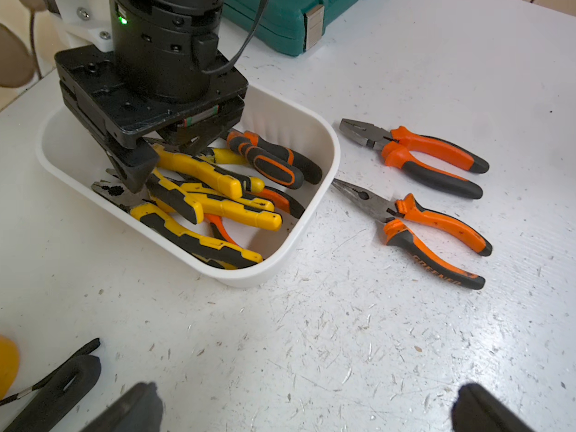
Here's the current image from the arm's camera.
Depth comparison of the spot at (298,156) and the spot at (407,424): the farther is the spot at (298,156).
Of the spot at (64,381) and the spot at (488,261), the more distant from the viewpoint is the spot at (488,261).
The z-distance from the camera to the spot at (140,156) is 0.200 meters.
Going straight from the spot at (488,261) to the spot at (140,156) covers 0.301 meters.
